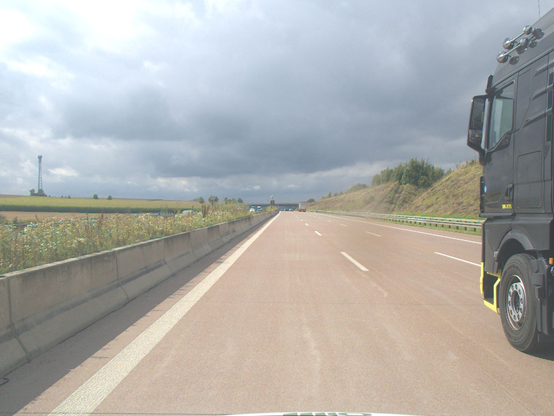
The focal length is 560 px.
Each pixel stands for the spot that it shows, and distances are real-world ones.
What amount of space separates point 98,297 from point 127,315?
48 centimetres

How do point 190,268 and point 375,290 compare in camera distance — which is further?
point 190,268

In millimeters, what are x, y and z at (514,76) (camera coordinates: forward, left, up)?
(5887, -2537, 1343)

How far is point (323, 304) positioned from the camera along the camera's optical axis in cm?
895

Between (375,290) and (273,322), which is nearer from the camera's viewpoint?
(273,322)

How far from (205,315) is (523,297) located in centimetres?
421

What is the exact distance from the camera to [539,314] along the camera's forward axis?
5738mm

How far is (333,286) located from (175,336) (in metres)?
4.98

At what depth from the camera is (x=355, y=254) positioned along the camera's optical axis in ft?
61.4

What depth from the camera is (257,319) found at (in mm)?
7759

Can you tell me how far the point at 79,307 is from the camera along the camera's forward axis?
7.23 meters

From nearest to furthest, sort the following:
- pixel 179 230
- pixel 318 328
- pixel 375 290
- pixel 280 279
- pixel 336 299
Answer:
pixel 318 328, pixel 336 299, pixel 375 290, pixel 280 279, pixel 179 230

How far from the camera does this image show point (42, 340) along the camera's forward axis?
5900mm

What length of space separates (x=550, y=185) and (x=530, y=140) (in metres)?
0.70

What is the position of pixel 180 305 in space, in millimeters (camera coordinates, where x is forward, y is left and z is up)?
(8818, 1507, -1450)

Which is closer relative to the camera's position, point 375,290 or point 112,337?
point 112,337

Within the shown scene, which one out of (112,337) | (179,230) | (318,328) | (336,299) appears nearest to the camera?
(112,337)

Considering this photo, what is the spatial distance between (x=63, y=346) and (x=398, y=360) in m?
3.63

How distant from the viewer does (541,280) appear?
580cm

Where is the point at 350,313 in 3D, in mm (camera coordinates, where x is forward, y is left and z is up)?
(8270, -1091, -1492)

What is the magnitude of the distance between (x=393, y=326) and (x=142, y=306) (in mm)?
3837

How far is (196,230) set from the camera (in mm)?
17179

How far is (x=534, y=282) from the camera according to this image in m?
5.88
